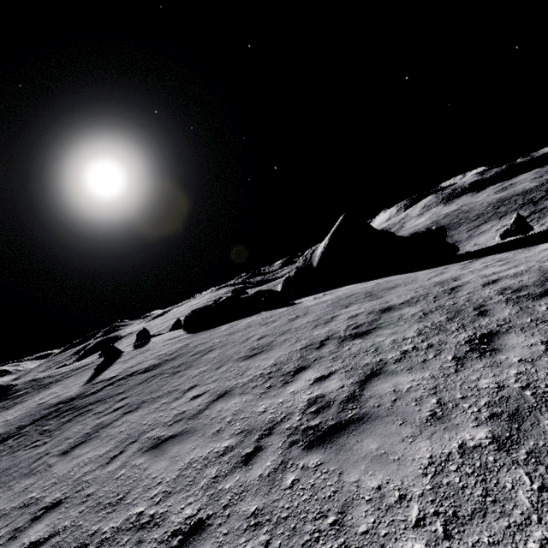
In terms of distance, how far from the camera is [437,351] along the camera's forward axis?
17.8 feet

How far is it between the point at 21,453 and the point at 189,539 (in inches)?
402

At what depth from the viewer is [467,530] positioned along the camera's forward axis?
7.92ft

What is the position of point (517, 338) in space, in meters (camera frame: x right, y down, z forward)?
(4.28, 1.14, 4.82)

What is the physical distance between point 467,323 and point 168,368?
12139mm

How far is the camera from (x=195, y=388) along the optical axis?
895 cm

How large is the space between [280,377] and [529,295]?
6.13 meters

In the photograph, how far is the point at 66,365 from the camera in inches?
2168

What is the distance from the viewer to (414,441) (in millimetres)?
3545

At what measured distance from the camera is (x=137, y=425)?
7.79m

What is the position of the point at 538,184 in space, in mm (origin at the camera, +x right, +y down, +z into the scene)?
(54952, -18614, 57000)

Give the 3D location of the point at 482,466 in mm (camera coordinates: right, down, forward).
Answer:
(2204, 2032, 2896)

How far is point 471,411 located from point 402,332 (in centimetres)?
340

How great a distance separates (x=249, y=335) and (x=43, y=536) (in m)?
9.13

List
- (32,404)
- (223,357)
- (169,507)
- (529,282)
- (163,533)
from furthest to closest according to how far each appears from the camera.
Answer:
1. (32,404)
2. (223,357)
3. (529,282)
4. (169,507)
5. (163,533)

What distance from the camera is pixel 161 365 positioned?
14.3 metres

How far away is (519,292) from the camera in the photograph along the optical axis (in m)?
6.61

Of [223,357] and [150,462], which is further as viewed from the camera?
[223,357]

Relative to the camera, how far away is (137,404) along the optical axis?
9695mm

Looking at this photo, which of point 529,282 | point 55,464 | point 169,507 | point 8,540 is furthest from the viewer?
point 55,464

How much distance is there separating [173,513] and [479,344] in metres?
5.83

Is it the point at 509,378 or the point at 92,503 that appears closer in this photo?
the point at 509,378

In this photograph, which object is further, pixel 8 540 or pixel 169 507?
pixel 8 540
